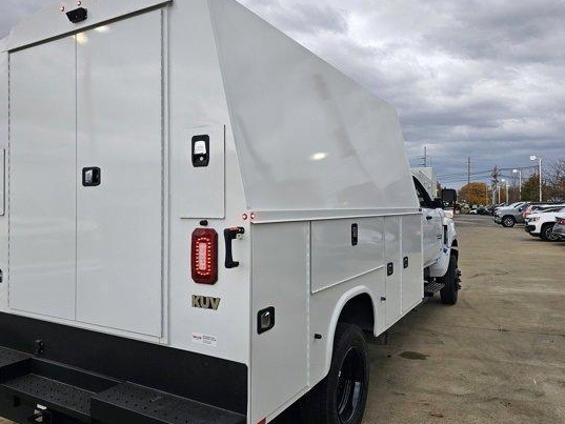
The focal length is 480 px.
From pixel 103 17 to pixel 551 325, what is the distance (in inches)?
283

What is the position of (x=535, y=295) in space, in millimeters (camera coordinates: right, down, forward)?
(4942, 1627, 9422)

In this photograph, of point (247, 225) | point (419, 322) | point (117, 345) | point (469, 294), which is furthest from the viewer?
point (469, 294)

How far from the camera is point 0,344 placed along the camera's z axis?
332cm

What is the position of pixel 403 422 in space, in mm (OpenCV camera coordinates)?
(972, 1691, 3865)

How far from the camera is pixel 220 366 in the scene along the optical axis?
7.75ft

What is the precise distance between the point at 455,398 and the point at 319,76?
3142 mm

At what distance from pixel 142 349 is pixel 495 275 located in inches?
441

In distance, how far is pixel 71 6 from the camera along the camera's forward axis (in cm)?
289

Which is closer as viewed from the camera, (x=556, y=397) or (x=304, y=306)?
(x=304, y=306)

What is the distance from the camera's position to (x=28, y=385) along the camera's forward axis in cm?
294

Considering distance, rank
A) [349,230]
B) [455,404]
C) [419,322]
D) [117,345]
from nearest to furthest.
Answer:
[117,345]
[349,230]
[455,404]
[419,322]

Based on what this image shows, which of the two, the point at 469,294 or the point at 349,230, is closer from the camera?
the point at 349,230

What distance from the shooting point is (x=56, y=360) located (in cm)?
301

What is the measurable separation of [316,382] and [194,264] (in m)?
1.11

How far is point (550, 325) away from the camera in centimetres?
707

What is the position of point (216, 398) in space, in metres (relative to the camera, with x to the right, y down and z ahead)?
(-0.33, 0.93, 2.38)

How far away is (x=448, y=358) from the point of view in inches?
218

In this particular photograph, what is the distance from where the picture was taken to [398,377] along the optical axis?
4.87 meters

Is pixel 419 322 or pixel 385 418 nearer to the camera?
pixel 385 418

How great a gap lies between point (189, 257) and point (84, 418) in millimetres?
1056

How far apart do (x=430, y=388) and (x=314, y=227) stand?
261 centimetres

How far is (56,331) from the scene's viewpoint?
3.01 metres
